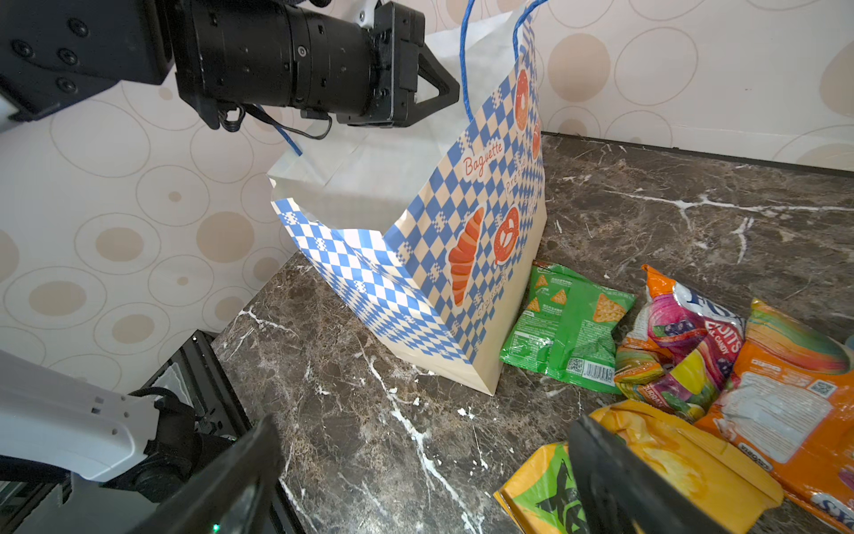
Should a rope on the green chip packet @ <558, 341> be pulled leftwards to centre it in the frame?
yes
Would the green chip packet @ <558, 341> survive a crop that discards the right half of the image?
no
